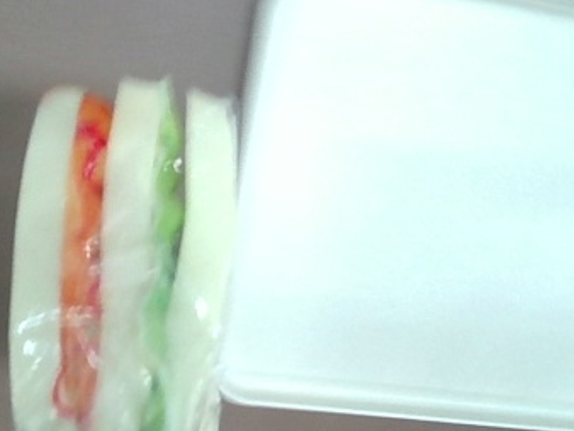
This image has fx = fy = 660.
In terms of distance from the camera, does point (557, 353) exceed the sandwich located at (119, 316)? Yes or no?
yes
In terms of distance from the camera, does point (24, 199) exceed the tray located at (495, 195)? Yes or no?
no
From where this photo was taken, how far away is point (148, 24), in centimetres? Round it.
about 35 centimetres
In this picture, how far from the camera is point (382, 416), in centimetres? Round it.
about 45 centimetres
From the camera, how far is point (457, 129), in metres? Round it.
about 0.40 metres
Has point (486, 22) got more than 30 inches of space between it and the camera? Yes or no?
no
